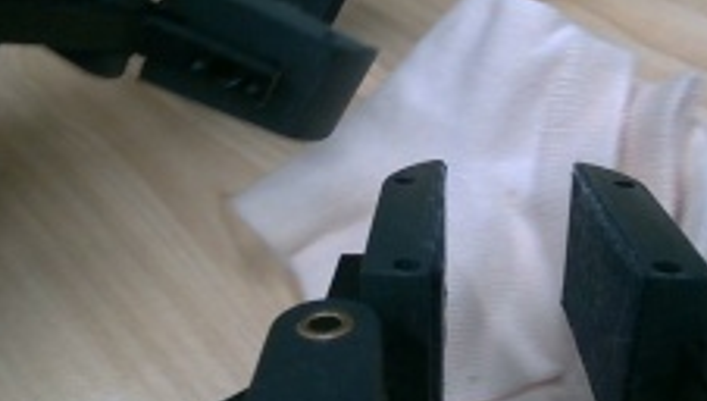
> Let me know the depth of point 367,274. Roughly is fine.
8 centimeters.
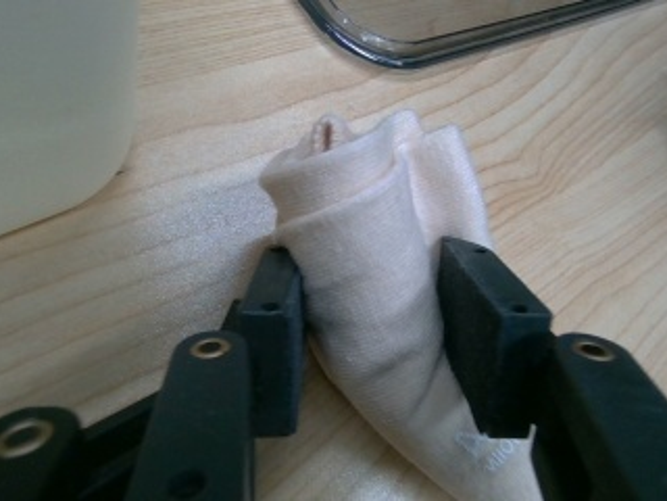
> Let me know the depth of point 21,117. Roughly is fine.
7 centimeters.
